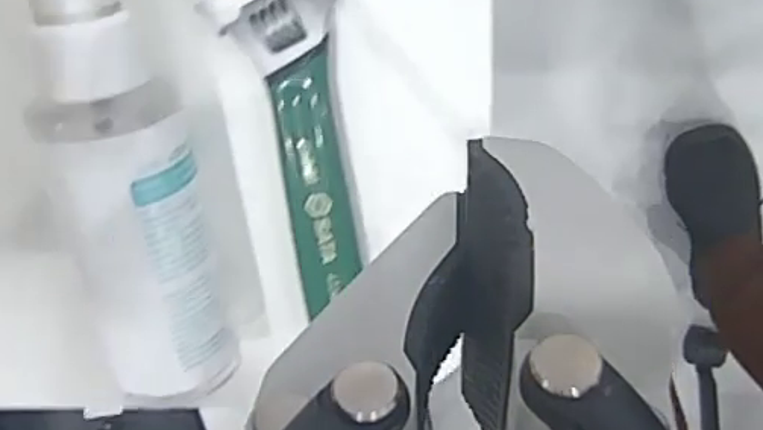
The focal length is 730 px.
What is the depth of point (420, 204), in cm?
22.9
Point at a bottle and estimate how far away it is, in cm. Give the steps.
Pixel: (108, 123)
Edges: (52, 177), (185, 132)
Size in the image = √((185 - 52)² + (177 - 132)²) = 140 px
True size ≈ 3.5 cm
Depth = focal length · true size / size in the image = 730 · 3.5 / 140 = 18.2 cm
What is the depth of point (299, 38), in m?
0.20
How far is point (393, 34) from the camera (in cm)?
20.3
